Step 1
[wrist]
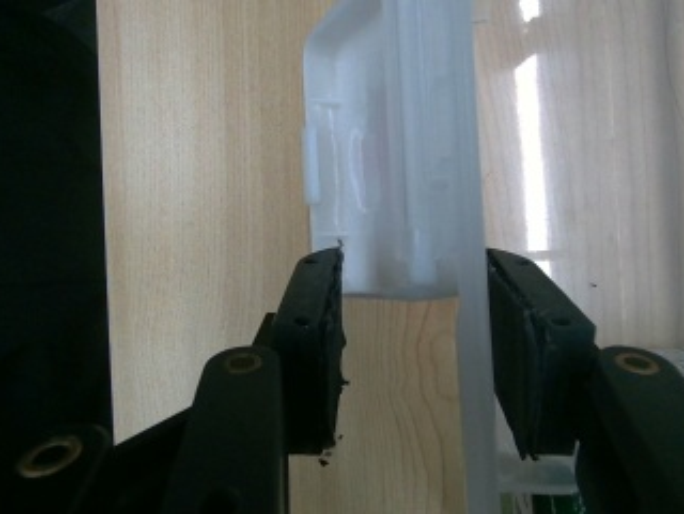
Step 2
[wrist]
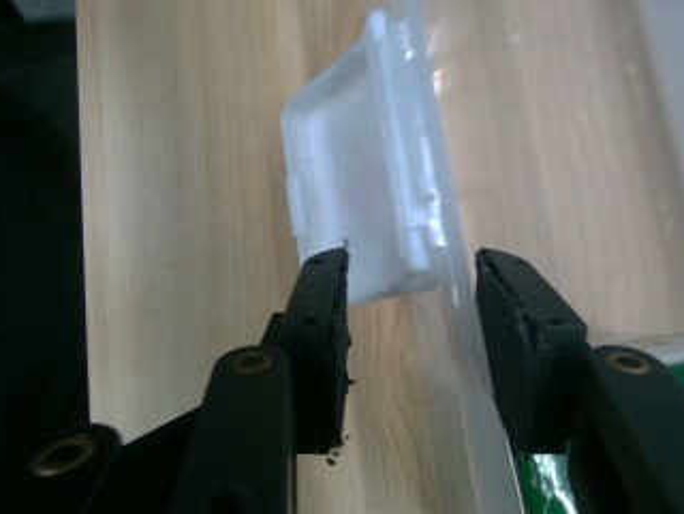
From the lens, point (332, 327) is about 0.079 meters away.
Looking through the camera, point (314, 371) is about 0.077 meters away.
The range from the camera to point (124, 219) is 0.199 meters.
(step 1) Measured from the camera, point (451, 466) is 0.163 meters away.
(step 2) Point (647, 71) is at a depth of 0.205 meters.
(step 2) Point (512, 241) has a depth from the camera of 0.194 meters.
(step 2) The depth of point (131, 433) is 0.186 meters.
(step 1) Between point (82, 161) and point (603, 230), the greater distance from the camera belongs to point (82, 161).
